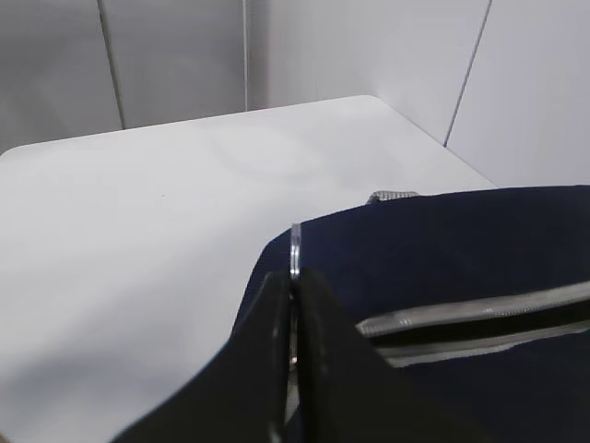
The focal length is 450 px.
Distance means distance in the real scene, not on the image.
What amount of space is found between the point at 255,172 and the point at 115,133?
0.762ft

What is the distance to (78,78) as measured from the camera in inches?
45.58

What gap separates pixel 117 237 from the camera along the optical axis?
1.675 feet

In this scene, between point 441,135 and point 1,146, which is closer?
point 441,135

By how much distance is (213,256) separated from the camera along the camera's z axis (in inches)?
19.66

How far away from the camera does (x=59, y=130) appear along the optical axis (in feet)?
3.953

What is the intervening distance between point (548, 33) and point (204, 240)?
0.462m

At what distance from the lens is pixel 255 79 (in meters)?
1.466

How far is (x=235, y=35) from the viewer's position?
136.6cm

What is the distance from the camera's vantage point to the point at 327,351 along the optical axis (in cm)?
8.0

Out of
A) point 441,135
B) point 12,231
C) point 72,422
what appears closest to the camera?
point 72,422

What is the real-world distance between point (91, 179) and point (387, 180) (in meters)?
0.400

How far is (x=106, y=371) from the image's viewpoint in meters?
0.381

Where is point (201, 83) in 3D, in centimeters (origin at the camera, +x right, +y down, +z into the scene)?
(-29.3, -37.0, 138.8)

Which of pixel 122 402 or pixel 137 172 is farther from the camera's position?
pixel 137 172

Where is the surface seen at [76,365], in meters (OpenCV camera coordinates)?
(-0.185, 0.135, 0.383)

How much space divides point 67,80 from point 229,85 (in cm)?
47.3

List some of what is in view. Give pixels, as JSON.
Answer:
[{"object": "thin metal ring", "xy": [293, 252]}, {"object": "zipper track", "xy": [479, 315]}]
